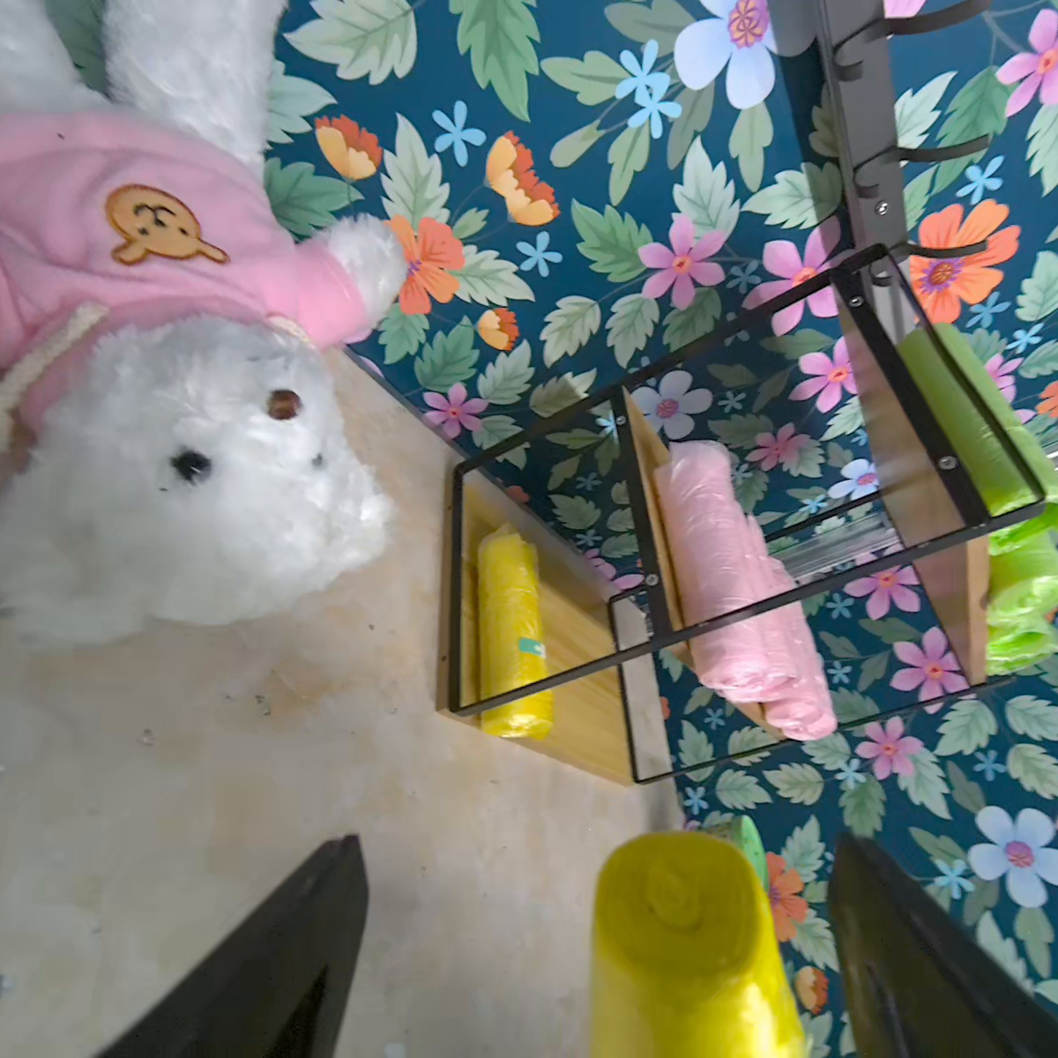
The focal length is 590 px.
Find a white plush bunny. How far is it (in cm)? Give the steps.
Position in the image: (82, 240)
Edges: (98, 93), (98, 642)
Size in pixels = 642 - 93 = 549 px
Real size: about 21.0 cm
Depth = focal length * real size / size in pixels = 590 * 21.0 / 549 = 22.6 cm
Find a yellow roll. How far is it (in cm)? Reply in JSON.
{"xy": [510, 622], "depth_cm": 43.7}
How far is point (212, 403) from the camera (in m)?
0.214
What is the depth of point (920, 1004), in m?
0.076
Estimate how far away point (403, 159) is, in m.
0.399
